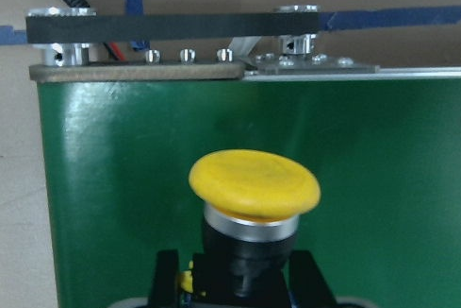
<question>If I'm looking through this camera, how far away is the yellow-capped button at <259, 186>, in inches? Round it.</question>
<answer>Approx. 5in</answer>
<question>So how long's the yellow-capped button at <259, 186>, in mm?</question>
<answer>Approx. 40mm</answer>
